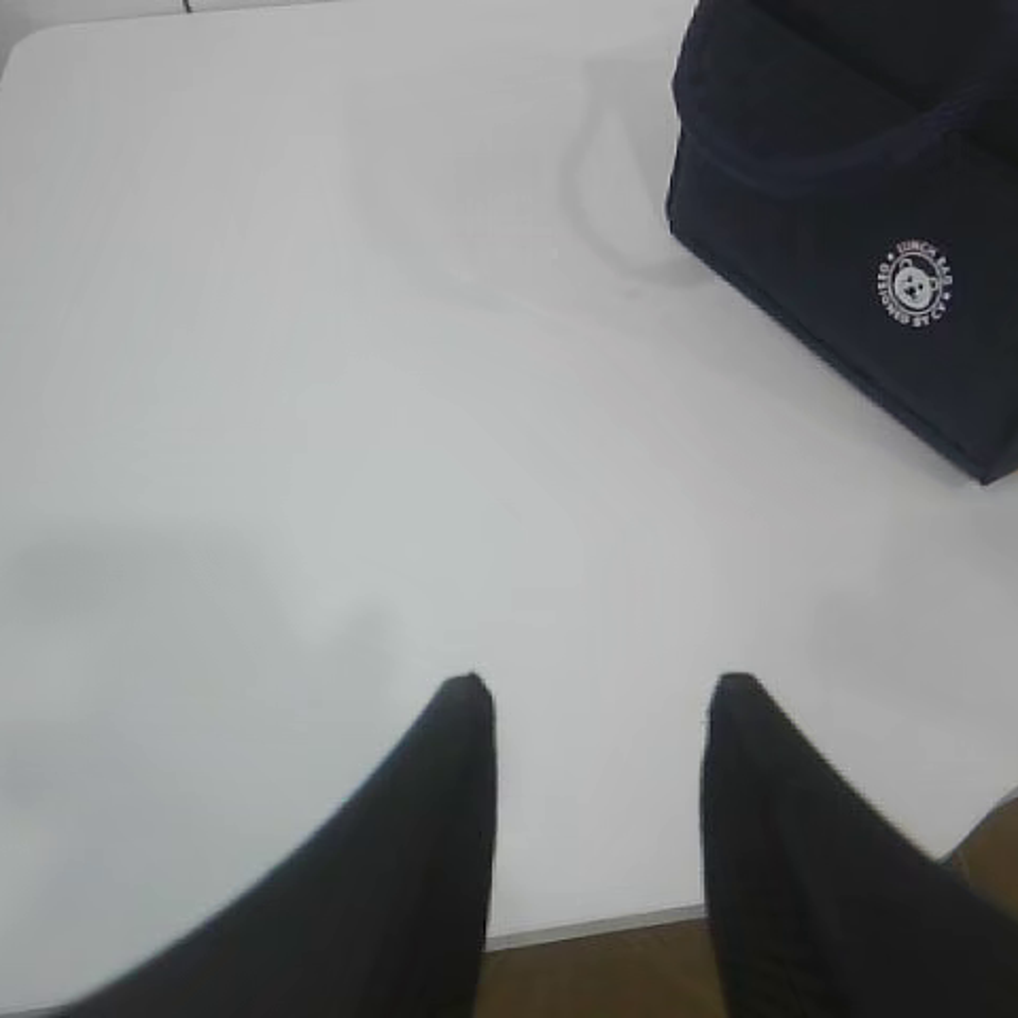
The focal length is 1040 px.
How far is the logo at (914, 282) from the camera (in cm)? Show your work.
Physical size ≈ 3.2 cm
Endpoints: (887, 255), (944, 312)
Apparent size = √((944 - 887)² + (312 - 255)²) = 81 px
Depth = focal length × physical size / apparent size = 1040 × 3.2 / 81 = 41.1 cm
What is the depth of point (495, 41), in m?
0.65
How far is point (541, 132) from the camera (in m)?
0.59
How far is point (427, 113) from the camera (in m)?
0.60
